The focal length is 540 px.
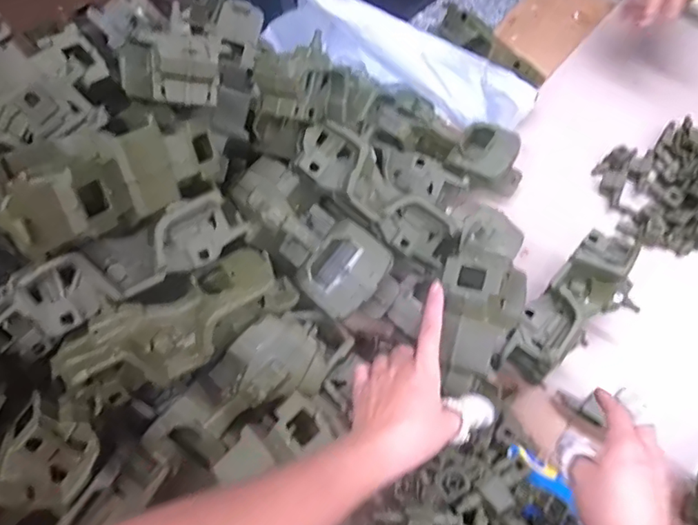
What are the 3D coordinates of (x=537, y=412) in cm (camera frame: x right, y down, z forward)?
(18.6, 14.7, 53.2)

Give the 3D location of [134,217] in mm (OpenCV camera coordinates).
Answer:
(-166, -35, 418)

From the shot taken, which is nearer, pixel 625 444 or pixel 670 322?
pixel 625 444

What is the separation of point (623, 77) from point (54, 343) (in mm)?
759

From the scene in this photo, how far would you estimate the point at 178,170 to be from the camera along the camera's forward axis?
445 millimetres

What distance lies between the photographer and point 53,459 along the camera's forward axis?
37.9cm

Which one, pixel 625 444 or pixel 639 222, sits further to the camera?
pixel 639 222

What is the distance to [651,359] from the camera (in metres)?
0.564

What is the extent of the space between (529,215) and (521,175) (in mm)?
48

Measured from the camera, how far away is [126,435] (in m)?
0.436

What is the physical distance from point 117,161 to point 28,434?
199mm

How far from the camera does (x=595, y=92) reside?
72.2 cm

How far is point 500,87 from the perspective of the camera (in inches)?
25.69

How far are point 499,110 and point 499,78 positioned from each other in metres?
0.037

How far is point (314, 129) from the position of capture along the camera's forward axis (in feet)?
1.633

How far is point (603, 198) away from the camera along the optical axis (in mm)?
647

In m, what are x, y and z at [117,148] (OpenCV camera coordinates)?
(-0.171, -0.084, 0.398)

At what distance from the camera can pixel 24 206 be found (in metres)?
0.344

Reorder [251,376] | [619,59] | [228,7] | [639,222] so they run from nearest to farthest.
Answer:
1. [251,376]
2. [228,7]
3. [639,222]
4. [619,59]

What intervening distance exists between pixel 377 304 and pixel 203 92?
9.44 inches

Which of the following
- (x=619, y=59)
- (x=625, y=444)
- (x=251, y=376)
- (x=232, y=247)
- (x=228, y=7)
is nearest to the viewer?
(x=625, y=444)

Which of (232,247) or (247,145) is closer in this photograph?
(232,247)

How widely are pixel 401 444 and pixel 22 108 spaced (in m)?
0.368
